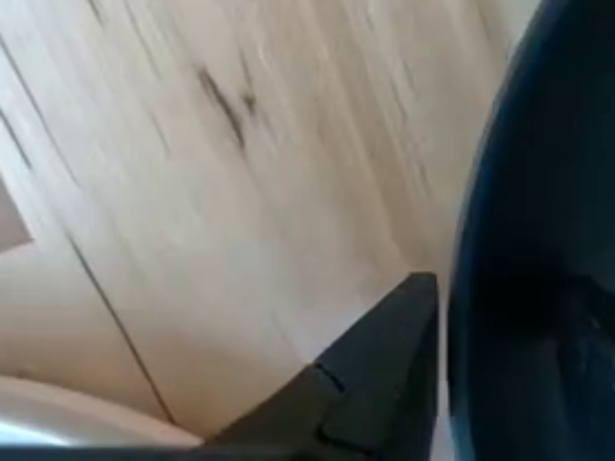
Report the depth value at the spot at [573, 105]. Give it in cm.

Depth: 9 cm.

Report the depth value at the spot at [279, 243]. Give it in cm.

Depth: 12 cm.

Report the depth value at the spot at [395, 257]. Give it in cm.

Depth: 12 cm.

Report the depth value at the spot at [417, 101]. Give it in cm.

Depth: 11 cm.

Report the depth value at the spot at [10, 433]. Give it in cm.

Depth: 12 cm.

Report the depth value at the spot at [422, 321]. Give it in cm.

Depth: 9 cm.

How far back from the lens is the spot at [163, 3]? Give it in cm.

I'd estimate 11 cm.

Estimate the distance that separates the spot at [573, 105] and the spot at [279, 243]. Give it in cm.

My estimate is 5 cm.

